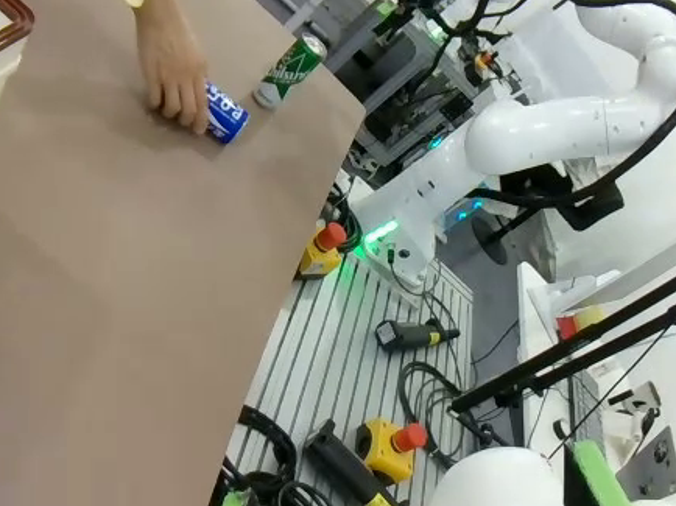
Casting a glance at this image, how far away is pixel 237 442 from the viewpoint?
2.207 feet

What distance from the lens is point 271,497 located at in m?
0.637

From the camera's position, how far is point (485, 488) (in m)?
0.377

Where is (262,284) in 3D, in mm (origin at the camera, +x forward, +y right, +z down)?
(743, -100, 40)

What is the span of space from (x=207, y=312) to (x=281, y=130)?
0.454m

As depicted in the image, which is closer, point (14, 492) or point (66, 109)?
point (14, 492)

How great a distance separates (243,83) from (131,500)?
0.739 metres

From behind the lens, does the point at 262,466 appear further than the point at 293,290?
No

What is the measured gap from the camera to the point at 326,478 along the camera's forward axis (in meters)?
0.725

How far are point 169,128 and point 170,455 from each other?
1.465ft

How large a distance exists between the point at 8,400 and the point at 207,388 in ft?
0.745

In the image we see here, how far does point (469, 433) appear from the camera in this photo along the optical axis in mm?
980

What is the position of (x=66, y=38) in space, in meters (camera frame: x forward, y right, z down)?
(0.662, -0.365, -0.290)

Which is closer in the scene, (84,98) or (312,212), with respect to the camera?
(84,98)

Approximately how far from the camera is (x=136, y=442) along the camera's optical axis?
0.484 meters

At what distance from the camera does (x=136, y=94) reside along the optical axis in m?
0.727

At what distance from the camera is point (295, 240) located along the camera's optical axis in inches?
33.76

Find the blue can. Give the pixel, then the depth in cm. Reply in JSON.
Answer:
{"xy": [223, 114], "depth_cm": 78.4}
